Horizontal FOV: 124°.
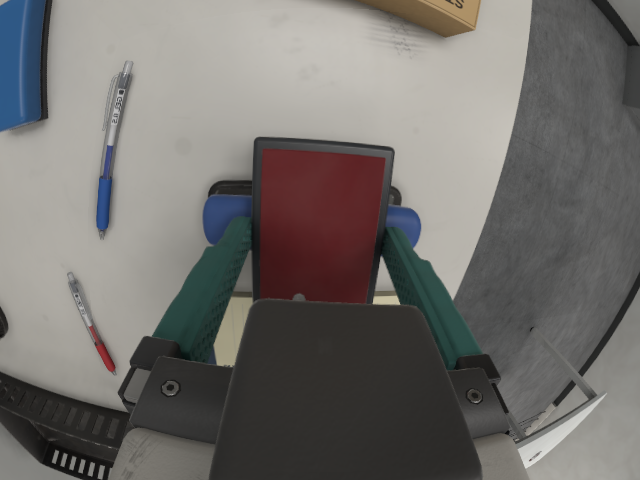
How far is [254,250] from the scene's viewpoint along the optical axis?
0.538ft

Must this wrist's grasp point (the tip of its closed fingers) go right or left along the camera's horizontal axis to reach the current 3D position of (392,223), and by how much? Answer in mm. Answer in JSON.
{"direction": "right", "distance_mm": 46}

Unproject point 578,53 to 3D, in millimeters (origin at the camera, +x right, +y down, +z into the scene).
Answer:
(1290, -931, 855)

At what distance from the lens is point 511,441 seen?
0.140 feet

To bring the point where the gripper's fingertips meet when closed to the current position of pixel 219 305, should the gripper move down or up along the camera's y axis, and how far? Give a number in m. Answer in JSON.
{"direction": "down", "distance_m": 0.028}

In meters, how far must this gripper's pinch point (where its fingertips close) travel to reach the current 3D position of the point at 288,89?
0.10

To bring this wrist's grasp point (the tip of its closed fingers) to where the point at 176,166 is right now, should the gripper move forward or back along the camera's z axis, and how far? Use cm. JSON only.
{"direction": "forward", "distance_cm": 2.5}

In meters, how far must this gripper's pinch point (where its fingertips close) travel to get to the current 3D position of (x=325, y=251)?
0.01

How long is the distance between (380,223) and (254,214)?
0.226ft

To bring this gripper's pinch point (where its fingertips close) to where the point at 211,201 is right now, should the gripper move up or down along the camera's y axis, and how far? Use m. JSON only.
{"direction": "up", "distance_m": 0.020}

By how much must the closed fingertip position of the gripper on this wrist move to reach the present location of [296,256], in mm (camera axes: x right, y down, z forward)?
(-12, 12, -5)

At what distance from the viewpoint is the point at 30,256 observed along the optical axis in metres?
0.19

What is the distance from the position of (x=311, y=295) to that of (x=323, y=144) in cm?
8.6

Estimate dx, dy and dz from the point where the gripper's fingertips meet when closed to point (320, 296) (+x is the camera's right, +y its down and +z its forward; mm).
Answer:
(2, 36, 4)

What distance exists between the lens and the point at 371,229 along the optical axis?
0.16 meters

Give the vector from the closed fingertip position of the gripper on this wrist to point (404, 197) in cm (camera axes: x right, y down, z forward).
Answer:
(7.1, -3.2, 6.7)

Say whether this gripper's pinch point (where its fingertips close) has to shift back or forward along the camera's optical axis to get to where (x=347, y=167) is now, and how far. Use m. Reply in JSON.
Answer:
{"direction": "back", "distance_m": 0.021}

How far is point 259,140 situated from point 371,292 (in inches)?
4.25

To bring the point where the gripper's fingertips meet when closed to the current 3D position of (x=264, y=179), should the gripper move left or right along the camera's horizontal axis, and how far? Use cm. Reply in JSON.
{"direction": "left", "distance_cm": 2.7}

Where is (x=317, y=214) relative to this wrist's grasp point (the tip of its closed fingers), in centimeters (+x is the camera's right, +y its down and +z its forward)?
(0.0, -1.0, -1.3)
